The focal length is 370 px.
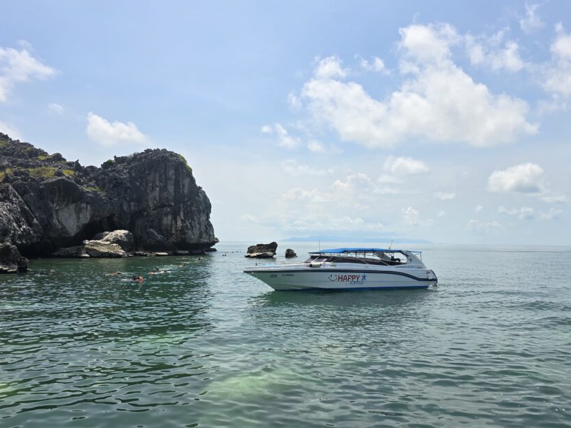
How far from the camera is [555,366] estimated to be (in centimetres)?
1461

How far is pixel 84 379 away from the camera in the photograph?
12.4 m

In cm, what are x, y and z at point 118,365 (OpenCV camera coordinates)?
(-626, 572, 1382)

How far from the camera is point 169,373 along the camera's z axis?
13056 mm

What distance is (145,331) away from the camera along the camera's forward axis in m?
19.2

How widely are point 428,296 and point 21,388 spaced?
31.3m

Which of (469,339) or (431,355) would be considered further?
(469,339)

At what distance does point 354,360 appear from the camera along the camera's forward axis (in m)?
14.8

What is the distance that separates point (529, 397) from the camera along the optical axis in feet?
37.5

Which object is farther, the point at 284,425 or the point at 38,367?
the point at 38,367

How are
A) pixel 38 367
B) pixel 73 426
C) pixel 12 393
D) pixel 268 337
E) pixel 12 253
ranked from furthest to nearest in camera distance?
pixel 12 253 → pixel 268 337 → pixel 38 367 → pixel 12 393 → pixel 73 426

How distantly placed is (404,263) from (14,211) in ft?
208

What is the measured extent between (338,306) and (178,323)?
1232cm

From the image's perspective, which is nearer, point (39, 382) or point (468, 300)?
point (39, 382)

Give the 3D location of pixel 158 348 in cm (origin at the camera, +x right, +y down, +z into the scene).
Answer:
(-552, 592, 1609)

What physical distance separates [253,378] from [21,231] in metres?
64.6

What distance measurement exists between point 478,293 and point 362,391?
97.8 feet

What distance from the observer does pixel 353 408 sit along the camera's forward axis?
34.1ft

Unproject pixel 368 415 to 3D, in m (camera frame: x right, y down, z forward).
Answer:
(2.25, 5.48, 9.93)

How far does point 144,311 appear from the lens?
965 inches

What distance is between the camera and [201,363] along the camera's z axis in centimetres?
1422

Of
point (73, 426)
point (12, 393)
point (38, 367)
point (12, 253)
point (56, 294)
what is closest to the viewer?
point (73, 426)

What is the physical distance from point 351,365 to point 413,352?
3607mm
